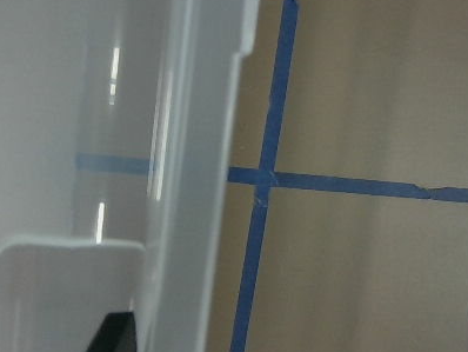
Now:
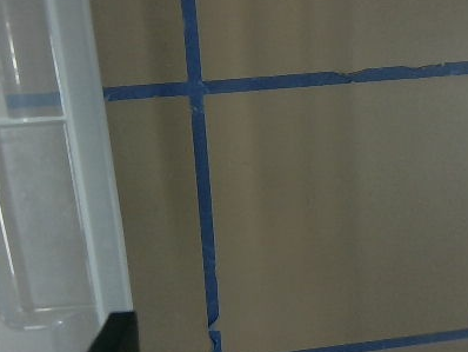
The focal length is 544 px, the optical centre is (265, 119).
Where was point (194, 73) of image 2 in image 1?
[267, 161]
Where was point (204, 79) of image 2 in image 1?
[276, 170]
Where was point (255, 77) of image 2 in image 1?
[332, 176]
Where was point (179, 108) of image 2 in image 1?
[242, 197]
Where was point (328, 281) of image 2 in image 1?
out of view
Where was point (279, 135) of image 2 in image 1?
[342, 244]
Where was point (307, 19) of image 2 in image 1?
[399, 124]
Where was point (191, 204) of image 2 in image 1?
[228, 307]
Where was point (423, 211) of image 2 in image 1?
out of view
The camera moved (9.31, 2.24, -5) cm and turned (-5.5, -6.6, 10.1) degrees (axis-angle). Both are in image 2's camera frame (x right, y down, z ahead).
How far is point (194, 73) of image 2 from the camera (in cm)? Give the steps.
Match in image 1: (267, 161)
Lens distortion: small
With the camera's turn undone = (267, 161) rotated by (5.5, 6.6, -10.1) degrees = (332, 102)
Disparity in x = 332 − 194 = 138 px
Pixels from centre = 332 − 265 = 67 px
Depth = (focal length × move right − pixels from centre × move ahead) / disparity = (544 × 9.31 − 67 × (-5)) / 138 = (5064.64 − (-335)) / 138 = 5399.64 / 138 = 39.1 cm
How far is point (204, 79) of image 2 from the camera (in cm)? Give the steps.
Match in image 1: (276, 170)
Lens distortion: small
With the camera's turn undone = (276, 170) rotated by (5.5, 6.6, -10.1) degrees = (343, 110)
Disparity in x = 343 − 204 = 139 px
Pixels from centre = 343 − 265 = 78 px
Depth = (focal length × move right − pixels from centre × move ahead) / disparity = (544 × 9.31 − 78 × (-5)) / 139 = (5064.64 − (-390)) / 139 = 5454.64 / 139 = 39.2 cm
